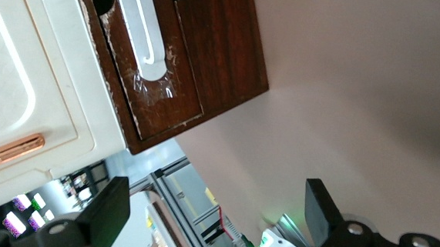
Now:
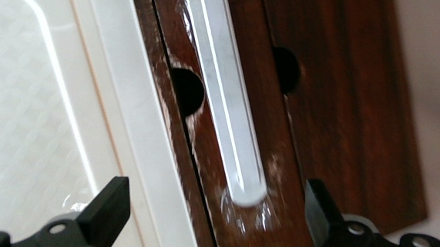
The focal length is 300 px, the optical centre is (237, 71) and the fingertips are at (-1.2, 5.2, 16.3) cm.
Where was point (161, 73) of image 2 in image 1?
out of view
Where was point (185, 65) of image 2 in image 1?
out of view
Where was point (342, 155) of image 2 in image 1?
[215, 45]
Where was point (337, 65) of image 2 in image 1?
out of view
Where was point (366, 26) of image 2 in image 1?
out of view
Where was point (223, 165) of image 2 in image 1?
[133, 51]
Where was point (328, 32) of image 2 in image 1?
out of view
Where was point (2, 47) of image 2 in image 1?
out of view
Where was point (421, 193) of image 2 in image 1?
[265, 72]
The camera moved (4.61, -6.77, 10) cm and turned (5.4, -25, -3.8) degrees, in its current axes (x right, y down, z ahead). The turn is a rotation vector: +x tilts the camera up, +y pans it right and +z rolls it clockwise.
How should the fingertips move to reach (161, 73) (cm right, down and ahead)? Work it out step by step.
Match in image 1: out of view, so can't triangulate
Depth: about 22.5 cm
Right of the camera = (x - centre x) * depth / focal length = (161 - 237) * 22.5 / 300 = -5.7 cm
Down from the camera = (y - centre y) * depth / focal length = (73 - 71) * 22.5 / 300 = 0.1 cm
From the fingertips = (right, down, depth) - fingertips = (-5.7, 0.1, 22.5) - (-1.2, 5.2, 16.3) = (-4.5, -5.1, 6.2) cm
If I closed now, would that point be between the fingertips? no
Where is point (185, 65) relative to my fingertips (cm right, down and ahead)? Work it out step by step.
Match in image 1: out of view, so can't triangulate
Depth: about 22.7 cm
Right of the camera = (x - centre x) * depth / focal length = (185 - 237) * 22.7 / 300 = -3.9 cm
Down from the camera = (y - centre y) * depth / focal length = (65 - 71) * 22.7 / 300 = -0.5 cm
From the fingertips = (right, down, depth) - fingertips = (-3.9, -0.5, 22.7) - (-1.2, 5.2, 16.3) = (-2.7, -5.7, 6.4) cm
If I closed now, would that point be between the fingertips? no
